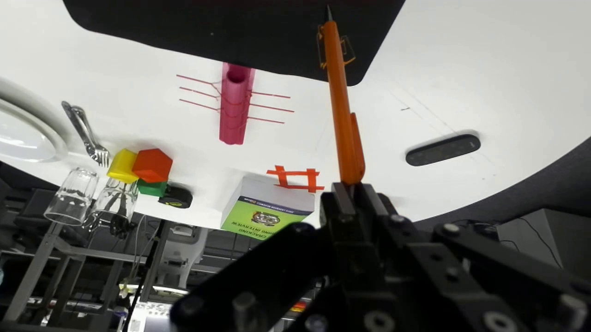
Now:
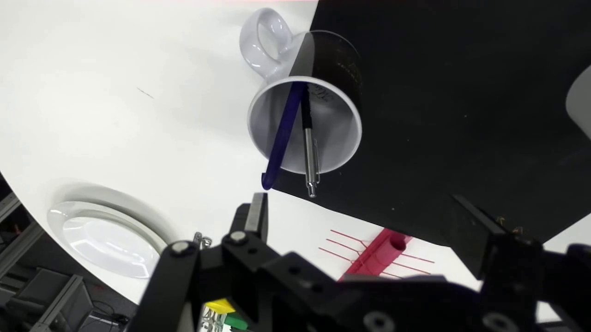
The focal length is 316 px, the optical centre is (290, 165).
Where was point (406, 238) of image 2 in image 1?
[249, 71]
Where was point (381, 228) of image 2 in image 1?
[220, 63]
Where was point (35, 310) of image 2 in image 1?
[42, 224]
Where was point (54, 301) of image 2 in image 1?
hidden
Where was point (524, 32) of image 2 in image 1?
out of view
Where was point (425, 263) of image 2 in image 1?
[282, 100]
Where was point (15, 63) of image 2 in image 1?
out of view
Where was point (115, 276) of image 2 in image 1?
[33, 165]
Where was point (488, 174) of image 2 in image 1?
out of view
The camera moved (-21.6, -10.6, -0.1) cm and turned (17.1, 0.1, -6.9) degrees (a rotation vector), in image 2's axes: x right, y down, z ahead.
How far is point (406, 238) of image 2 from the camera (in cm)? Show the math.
In image 1: (249, 71)
Lens distortion: small
Without the rotation = (249, 71) rotated by (-17.1, -0.1, 6.9) degrees = (256, 164)
Disparity in x = 256 - 406 = -150 px
Pixels from centre = 256 - 290 = -34 px
Depth = (focal length × move right - pixels from centre × move ahead) / disparity = (316 × (-21.6) - (-34) × (-0.1)) / (-150) = (-6825.6 - 3.4) / (-150) = -6829 / (-150) = 45.5 cm
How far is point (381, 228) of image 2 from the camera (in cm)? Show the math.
In image 1: (220, 63)
Lens distortion: small
Without the rotation = (220, 63) rotated by (-17.1, -0.1, 6.9) degrees = (230, 153)
Disparity in x = 230 - 381 = -151 px
Pixels from centre = 230 - 290 = -60 px
Depth = (focal length × move right - pixels from centre × move ahead) / disparity = (316 × (-21.6) - (-60) × (-0.1)) / (-151) = (-6825.6 - 6) / (-151) = -6831.6 / (-151) = 45.2 cm
